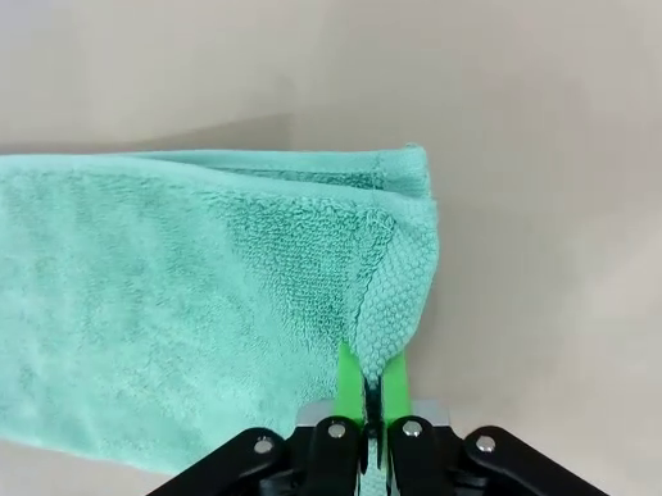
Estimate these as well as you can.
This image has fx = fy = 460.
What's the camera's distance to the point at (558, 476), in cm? 8.1 cm
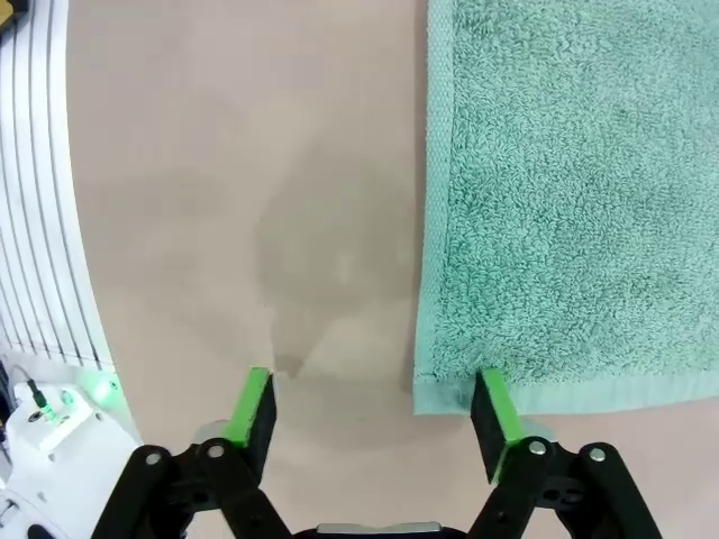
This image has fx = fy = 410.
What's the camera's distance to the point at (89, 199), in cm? 14.0 cm
